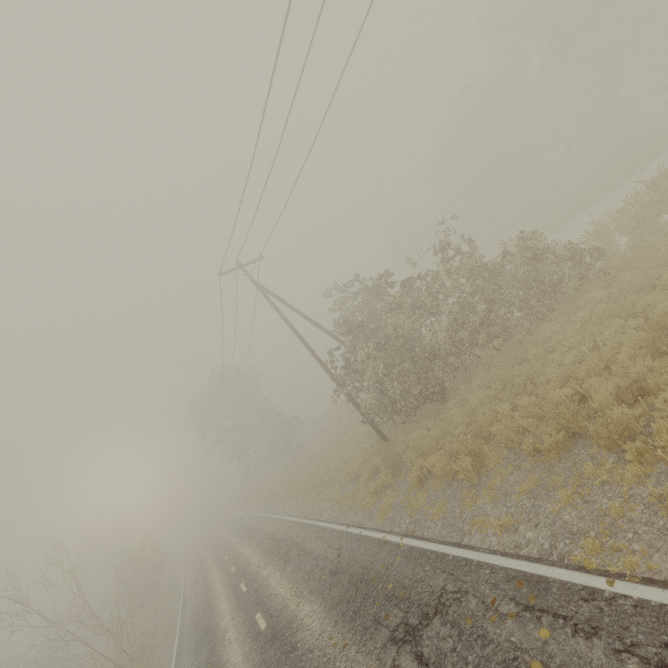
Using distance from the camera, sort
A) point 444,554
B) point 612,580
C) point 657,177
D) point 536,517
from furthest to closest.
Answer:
point 657,177, point 444,554, point 536,517, point 612,580

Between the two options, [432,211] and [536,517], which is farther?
[432,211]

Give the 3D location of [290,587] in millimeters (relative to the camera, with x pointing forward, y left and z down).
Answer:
(11243, 1420, 8300)

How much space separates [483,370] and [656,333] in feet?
25.7

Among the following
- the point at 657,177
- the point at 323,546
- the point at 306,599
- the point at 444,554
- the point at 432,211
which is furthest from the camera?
the point at 432,211

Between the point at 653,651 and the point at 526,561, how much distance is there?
81.2 inches

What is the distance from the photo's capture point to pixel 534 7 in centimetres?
2625

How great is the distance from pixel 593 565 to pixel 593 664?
1.21m

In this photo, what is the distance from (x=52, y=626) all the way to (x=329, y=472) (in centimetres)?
1631

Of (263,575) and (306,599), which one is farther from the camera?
(263,575)

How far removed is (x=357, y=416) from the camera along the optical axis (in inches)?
1121

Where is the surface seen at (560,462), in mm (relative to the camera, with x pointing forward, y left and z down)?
(6896, -4533, 2581)

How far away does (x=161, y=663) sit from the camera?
16348 millimetres

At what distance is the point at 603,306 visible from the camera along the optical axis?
9.92 metres

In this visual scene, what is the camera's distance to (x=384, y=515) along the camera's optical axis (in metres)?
10.8

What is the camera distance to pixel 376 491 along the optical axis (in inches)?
501

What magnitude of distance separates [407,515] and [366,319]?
28.3 ft

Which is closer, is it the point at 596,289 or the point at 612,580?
the point at 612,580

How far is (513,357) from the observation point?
1292cm

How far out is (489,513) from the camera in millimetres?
7277
